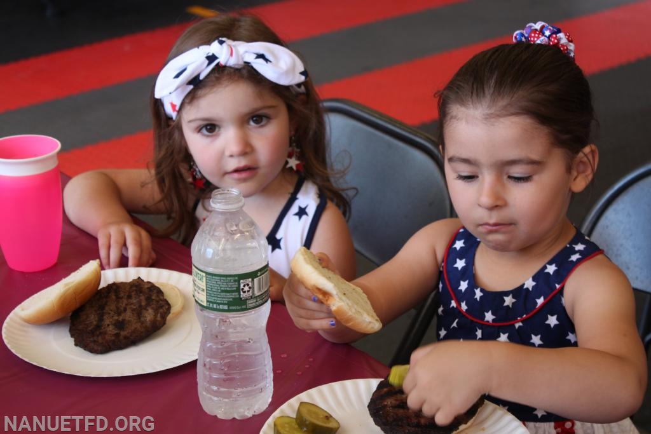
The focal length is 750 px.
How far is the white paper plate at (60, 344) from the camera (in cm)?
110.0
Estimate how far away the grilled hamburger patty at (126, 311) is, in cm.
112.8
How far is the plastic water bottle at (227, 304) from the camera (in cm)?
108.3
